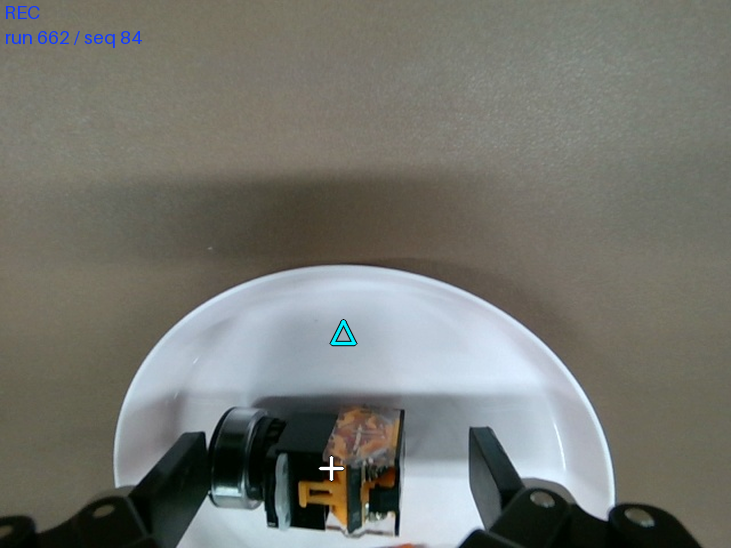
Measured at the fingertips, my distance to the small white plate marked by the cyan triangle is 3.9 cm.
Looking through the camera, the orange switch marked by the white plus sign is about 14.4 cm away.
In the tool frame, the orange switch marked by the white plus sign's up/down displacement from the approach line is 0.1 cm down.
